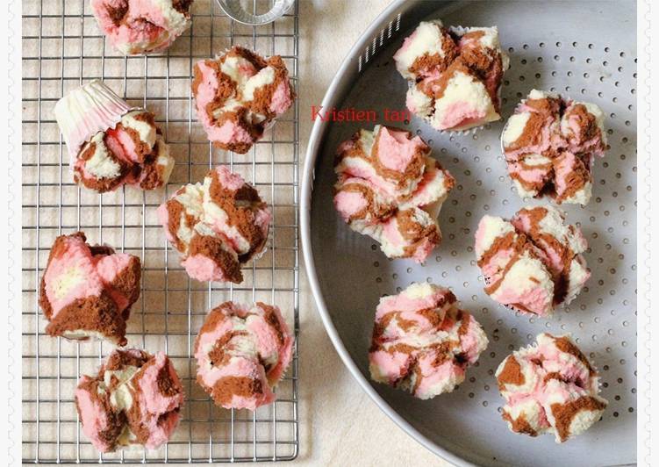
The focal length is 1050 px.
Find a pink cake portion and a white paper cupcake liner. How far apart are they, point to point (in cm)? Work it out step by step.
Pink cake portion: at (392, 190), depth ≈ 63.0 cm
White paper cupcake liner: at (88, 114), depth ≈ 62.9 cm
Difference in the image plane ≈ 18.7 cm
Depth difference = 63.0 − 62.9 = 0.1 cm
Total distance = √(difference in the image plane² + depth difference²) = √(18.7² + 0.1²) = 18.7 cm
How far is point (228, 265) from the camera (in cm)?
61.1
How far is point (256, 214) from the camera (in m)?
0.617
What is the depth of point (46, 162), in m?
0.660
